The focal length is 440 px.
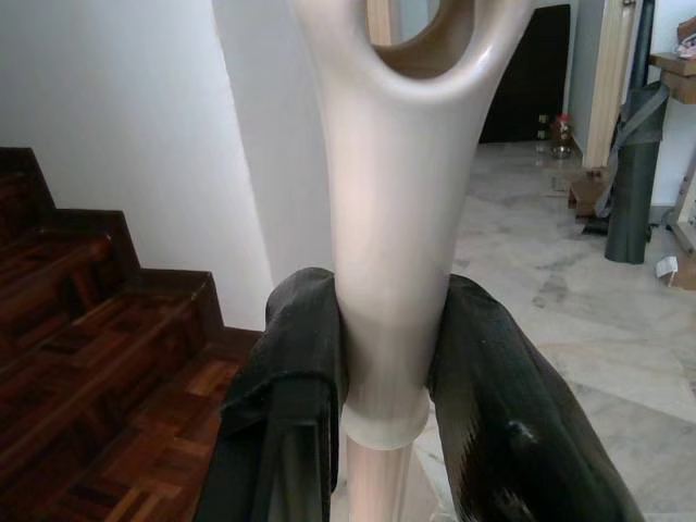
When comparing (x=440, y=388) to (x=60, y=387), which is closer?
(x=440, y=388)

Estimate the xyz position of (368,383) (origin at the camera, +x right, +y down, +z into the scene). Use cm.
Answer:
(0.4, 2.5, 8.8)

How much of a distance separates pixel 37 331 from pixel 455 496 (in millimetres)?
1077

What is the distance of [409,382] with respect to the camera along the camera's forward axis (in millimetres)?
88

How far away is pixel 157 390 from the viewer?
947 mm

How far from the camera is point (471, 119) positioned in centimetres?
6.1

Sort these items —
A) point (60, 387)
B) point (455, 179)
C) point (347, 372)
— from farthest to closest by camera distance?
point (60, 387)
point (347, 372)
point (455, 179)

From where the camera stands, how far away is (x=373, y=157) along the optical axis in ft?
0.202

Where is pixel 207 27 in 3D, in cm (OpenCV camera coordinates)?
(-24.3, -39.6, 76.4)

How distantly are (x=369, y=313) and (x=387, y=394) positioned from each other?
0.074ft

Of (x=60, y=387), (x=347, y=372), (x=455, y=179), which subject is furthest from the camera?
(x=60, y=387)

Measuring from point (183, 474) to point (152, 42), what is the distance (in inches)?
30.75

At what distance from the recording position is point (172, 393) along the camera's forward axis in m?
0.958

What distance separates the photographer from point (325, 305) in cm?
8.0

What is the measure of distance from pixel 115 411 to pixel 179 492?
210 millimetres

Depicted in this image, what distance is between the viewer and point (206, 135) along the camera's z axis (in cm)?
84.5

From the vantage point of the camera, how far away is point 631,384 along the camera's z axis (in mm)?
1059

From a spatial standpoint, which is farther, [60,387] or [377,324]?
[60,387]

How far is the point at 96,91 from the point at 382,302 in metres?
1.011

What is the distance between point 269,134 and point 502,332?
2.961 ft

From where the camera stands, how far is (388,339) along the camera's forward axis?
7.9cm

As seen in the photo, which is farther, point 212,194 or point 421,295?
point 212,194

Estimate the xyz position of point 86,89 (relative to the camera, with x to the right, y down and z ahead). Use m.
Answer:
(-0.523, -0.336, 0.888)
